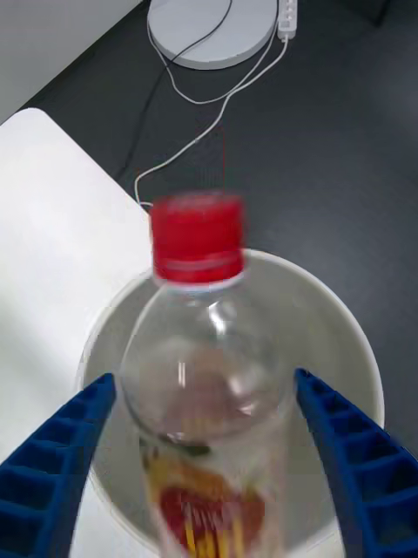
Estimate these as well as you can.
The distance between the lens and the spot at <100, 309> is 50 centimetres.
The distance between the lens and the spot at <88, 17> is 155 centimetres.
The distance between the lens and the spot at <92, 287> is 51 centimetres.
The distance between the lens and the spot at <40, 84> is 160 centimetres.
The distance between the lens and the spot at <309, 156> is 134 centimetres.
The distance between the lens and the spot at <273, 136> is 138 centimetres.
